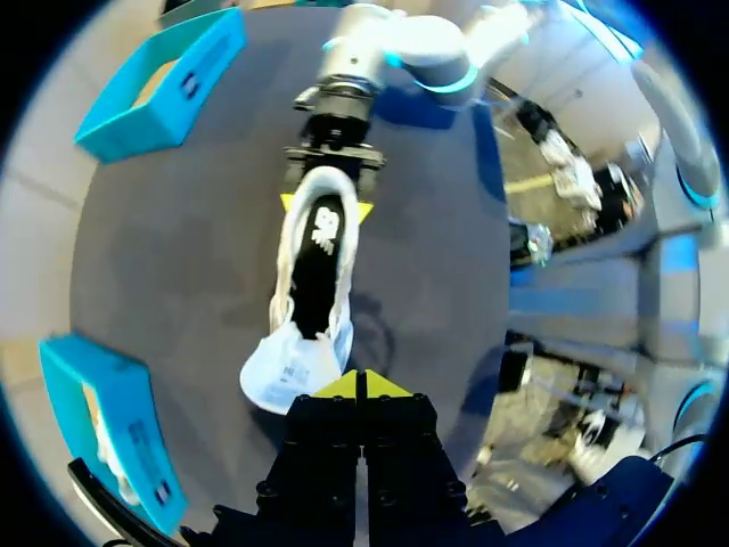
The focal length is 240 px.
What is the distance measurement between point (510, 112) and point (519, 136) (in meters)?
0.270

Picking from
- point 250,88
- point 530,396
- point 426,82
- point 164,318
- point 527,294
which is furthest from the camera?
point 530,396

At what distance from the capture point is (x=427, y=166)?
1.247ft

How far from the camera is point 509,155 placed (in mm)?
1375

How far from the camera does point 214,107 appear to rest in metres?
0.321

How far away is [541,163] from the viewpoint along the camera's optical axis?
1.451 m

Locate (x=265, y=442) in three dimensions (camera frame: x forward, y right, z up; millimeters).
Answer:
(304, -158, -267)

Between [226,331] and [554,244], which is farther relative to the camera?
[554,244]

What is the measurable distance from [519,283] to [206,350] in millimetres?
876

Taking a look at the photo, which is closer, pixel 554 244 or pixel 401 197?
pixel 401 197

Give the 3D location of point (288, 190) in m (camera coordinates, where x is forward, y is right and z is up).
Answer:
(0.284, -0.094, 0.113)

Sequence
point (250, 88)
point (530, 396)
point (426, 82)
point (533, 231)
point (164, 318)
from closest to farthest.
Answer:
point (426, 82) < point (164, 318) < point (250, 88) < point (533, 231) < point (530, 396)

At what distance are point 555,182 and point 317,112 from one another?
215.4cm

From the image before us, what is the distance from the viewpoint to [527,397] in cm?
127.4

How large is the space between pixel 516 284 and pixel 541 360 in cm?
110.5

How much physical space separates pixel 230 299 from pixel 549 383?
2.073m

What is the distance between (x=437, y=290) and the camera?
36.7 cm

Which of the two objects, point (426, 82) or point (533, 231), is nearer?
point (426, 82)

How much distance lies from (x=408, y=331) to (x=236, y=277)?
268mm

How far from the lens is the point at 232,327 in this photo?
31.2 centimetres

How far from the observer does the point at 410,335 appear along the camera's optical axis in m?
0.355

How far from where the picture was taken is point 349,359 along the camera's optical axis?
33.7 centimetres

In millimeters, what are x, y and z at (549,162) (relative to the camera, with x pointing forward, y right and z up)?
(1464, 1656, 1034)
